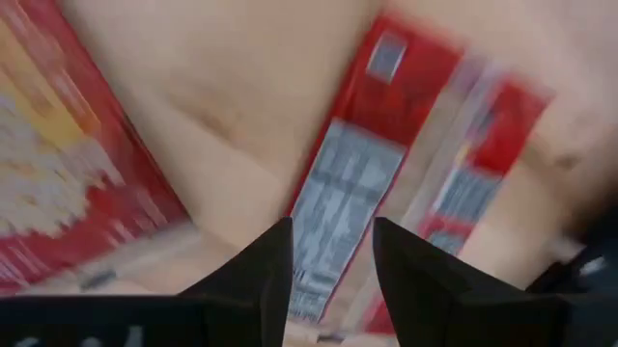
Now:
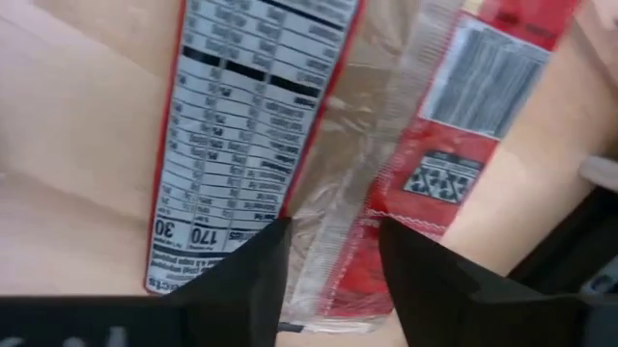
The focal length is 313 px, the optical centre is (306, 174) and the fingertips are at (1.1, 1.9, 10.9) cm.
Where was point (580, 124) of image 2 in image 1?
[541, 216]
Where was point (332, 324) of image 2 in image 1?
[365, 338]
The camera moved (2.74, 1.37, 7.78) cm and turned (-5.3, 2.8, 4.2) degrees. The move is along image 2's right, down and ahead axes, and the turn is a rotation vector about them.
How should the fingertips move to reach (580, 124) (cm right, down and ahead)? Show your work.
In image 1: (541, 216)
Lens distortion: small
Corrected for the turn = (541, 216) rotated by (5.3, -2.8, -4.2) degrees = (518, 170)
Shift in x = 518 - 580 = -62 px
Pixels from centre = 518 - 306 = 212 px
Depth = (focal length * move right - pixels from centre * move ahead) / shift = (313 * 2.74 - 212 * 7.78) / (-62) = (857.62 - 1649.36) / (-62) = -791.74 / (-62) = 12.8 cm
Right of the camera: about 11.4 cm
Down from the camera: about -2.1 cm
From the fingertips = (right, down, depth) - fingertips = (11.4, -2.1, 12.8) - (1.1, 1.9, 10.9) = (10.3, -4.0, 1.9) cm
Between the fingers? no
